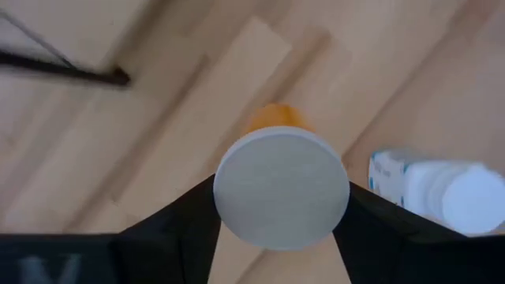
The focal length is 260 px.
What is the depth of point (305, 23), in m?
0.21
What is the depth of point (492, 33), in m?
0.21
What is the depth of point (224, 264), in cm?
24.1
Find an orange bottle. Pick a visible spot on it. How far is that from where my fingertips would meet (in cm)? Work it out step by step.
Where the fingertips would meet: pixel (278, 189), depth ≈ 11.0 cm
Orange bottle: pixel (282, 189), depth ≈ 8.3 cm
Forward = object depth - fingertip depth = 8.3 - 11.0 = -2.7 cm
Right of the fingertips ≈ -0.1 cm
Down from the fingertips ≈ -0.4 cm
Total distance = √(forward² + right² + down²) = √((-2.7)² + (-0.1)² + (-0.4)²) = 2.7 cm
